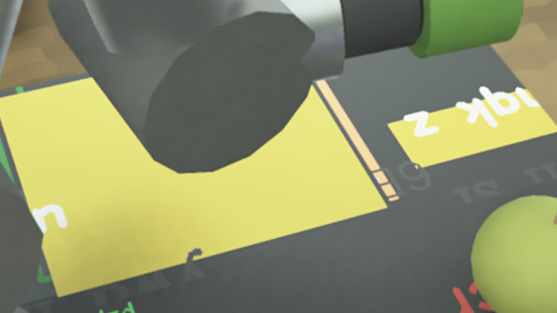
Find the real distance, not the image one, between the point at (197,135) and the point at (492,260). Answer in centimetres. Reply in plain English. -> ~15 cm
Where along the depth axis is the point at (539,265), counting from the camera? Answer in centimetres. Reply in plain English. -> It's 49 cm away.
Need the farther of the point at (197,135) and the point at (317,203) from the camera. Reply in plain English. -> I'd go with the point at (317,203).
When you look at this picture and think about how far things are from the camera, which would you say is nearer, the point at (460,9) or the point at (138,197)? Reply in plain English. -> The point at (460,9) is nearer.
